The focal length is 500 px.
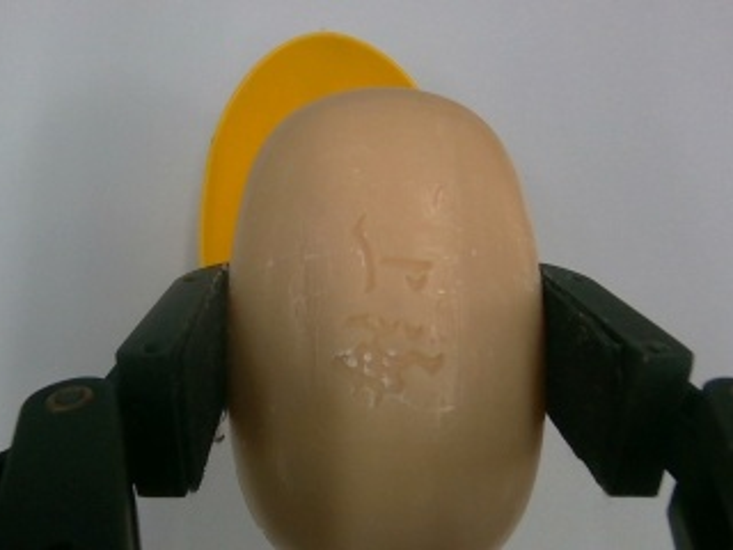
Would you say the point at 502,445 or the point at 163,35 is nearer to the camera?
the point at 502,445

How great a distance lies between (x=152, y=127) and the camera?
195 mm

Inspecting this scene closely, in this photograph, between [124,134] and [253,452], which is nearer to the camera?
[253,452]

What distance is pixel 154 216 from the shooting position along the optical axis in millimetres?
188

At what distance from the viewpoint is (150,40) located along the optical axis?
20.2 centimetres

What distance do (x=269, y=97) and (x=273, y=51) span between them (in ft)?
0.07

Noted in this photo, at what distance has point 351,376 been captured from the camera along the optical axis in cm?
7.6

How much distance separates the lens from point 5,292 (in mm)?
174

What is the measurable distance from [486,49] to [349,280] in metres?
0.19

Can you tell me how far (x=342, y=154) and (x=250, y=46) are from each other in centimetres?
15.3

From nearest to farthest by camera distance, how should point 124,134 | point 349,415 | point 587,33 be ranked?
point 349,415 → point 124,134 → point 587,33

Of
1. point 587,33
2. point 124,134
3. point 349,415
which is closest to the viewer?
point 349,415

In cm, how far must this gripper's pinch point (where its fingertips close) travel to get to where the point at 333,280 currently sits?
3.5

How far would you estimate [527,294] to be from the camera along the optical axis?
0.09 metres

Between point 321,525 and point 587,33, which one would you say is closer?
point 321,525

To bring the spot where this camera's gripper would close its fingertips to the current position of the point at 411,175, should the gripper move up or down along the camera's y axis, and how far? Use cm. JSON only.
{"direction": "up", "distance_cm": 2.3}

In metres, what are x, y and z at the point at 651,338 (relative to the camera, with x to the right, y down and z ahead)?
(0.040, 0.009, 0.073)

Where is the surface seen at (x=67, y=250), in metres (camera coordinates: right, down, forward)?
(-0.112, -0.009, 0.180)

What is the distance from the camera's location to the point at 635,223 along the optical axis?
22.0cm

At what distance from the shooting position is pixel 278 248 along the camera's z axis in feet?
0.27

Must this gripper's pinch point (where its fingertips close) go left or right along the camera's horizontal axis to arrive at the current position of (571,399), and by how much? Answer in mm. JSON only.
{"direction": "right", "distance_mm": 31}

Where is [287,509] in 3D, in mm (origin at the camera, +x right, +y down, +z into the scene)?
(-13, 38, 79)

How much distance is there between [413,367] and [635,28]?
0.24 metres

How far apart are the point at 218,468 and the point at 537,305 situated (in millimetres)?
134

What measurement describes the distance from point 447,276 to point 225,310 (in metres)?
0.04

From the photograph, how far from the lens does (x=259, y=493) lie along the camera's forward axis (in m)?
0.08

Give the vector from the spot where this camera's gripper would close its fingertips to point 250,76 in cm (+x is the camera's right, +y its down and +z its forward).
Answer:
(-4.9, -8.6, 8.3)
